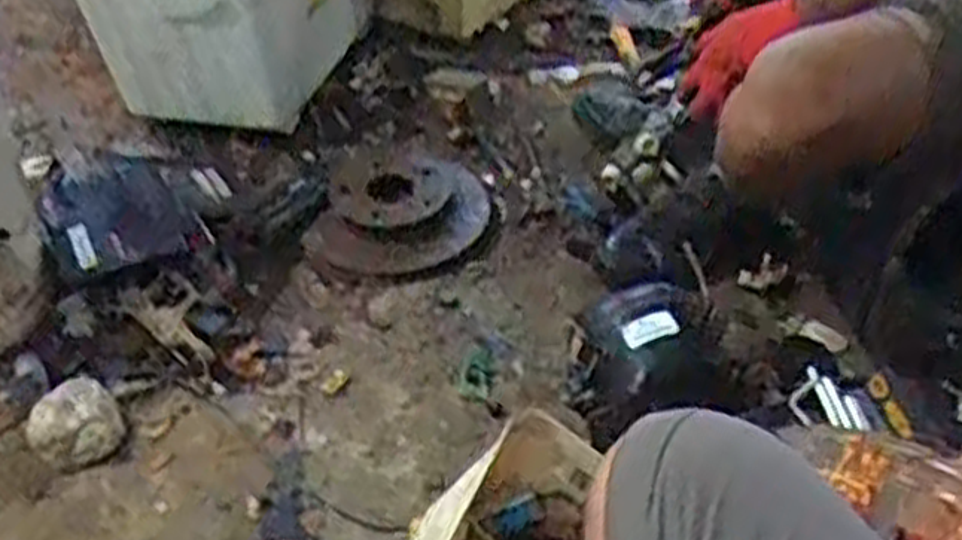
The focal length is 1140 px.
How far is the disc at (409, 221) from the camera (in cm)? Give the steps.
Endpoints: (312, 223), (492, 222)
True size: about 23.0 cm
Size in the image = sqrt((492 - 312)^2 + (223 - 222)^2) = 180 px
Depth = focal length * true size / size in the image = 1140 * 23.0 / 180 = 145.7 cm
